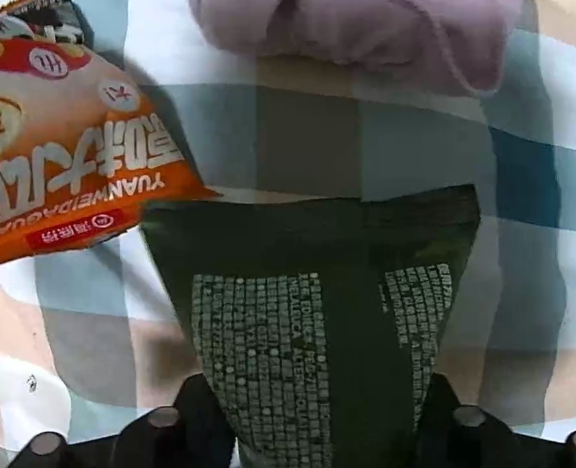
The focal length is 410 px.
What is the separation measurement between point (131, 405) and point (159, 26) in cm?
11.2

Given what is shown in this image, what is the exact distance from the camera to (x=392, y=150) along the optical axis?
0.344ft

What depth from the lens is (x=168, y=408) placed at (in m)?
0.08

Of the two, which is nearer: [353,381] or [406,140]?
[353,381]

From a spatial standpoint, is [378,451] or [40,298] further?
[40,298]

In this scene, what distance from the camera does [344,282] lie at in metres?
0.09

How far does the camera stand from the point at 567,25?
99mm

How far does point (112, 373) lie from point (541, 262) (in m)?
0.13

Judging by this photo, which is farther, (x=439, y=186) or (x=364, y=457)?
(x=439, y=186)

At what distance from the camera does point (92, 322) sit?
0.11 meters

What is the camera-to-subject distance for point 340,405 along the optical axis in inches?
3.08

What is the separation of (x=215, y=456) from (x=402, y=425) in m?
0.04

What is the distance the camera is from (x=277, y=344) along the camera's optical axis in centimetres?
8.2

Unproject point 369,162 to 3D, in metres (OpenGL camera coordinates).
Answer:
(0.022, 0.019, -0.105)

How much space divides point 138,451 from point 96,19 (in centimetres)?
12.1

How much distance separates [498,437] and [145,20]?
0.14m

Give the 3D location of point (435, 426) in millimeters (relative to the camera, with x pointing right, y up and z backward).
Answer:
(32, -43, -79)

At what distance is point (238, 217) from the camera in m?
0.09

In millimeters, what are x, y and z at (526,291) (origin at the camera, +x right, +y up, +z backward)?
(71, -17, -106)

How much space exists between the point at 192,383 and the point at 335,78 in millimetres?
89

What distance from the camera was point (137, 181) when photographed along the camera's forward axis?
4.02 inches
